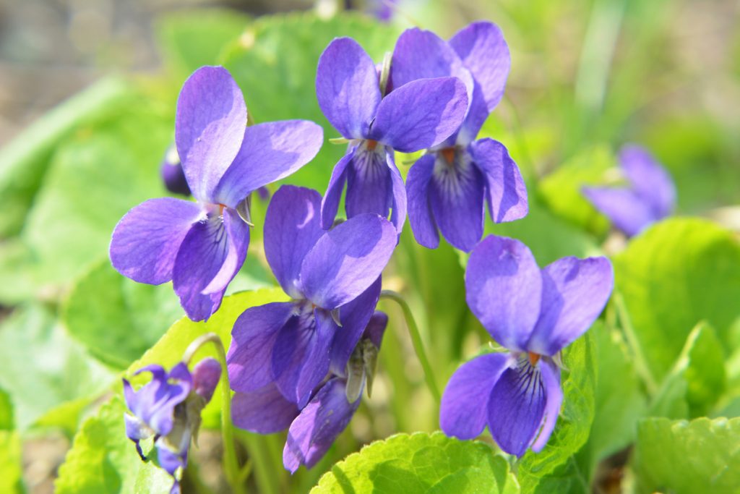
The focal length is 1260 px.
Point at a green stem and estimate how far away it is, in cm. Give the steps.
Pixel: (414, 341)
Edges: (389, 289), (439, 401)
Apparent span = sqrt((439 - 389)^2 + (401 - 289)^2) = 123 px
Physical span ≈ 1.1 cm
Depth = focal length * physical span / apparent span = 1260 * 1.1 / 123 = 11.3 cm
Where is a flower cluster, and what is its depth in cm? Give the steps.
Pixel: (355, 252)
Edges: (125, 274), (603, 259)
Apparent span = sqrt((603 - 125)^2 + (274 - 259)^2) = 478 px
Physical span ≈ 4.2 cm
Depth = focal length * physical span / apparent span = 1260 * 4.2 / 478 = 11.1 cm
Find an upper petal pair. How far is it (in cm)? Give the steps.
Pixel: (390, 112)
Edges: (316, 76), (458, 126)
Apparent span = sqrt((458 - 316)^2 + (126 - 76)^2) = 151 px
Physical span ≈ 1.3 cm
Depth = focal length * physical span / apparent span = 1260 * 1.3 / 151 = 10.8 cm
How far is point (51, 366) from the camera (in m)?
0.15
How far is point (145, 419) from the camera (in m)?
0.10
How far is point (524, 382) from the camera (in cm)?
10.8
